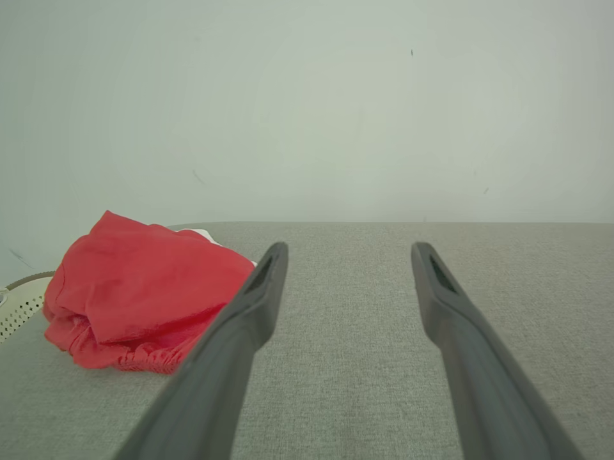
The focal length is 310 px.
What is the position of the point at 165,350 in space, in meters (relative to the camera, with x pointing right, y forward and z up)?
(-0.100, 0.235, -0.086)

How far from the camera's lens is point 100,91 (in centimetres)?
56.2

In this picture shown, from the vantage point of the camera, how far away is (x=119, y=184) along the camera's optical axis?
0.634m

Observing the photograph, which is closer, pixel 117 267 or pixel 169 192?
pixel 117 267

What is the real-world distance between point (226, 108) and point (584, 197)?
71.1 cm

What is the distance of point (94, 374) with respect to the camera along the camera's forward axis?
249mm

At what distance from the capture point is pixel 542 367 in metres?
0.207

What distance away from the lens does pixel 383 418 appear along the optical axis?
0.193m

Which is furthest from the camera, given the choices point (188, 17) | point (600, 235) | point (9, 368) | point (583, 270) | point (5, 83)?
point (5, 83)

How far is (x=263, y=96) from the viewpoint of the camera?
537mm

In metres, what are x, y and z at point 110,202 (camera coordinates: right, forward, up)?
(-0.385, 0.651, 0.055)

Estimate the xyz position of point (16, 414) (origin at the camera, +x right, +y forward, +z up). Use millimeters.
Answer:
(-200, 227, -128)

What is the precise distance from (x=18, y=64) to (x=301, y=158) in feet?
1.679

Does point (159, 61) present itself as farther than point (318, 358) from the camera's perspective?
Yes

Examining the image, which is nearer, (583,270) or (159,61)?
(583,270)

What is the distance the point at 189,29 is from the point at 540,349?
623 millimetres

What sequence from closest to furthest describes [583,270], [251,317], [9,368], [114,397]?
[251,317] < [114,397] < [9,368] < [583,270]

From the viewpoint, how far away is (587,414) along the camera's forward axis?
0.176 metres

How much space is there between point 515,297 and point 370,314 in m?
0.139

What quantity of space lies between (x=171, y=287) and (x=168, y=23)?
1.500 feet

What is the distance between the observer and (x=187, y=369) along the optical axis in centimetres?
6.5

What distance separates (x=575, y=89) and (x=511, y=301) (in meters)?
0.467

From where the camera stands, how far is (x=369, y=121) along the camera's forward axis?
0.535 m
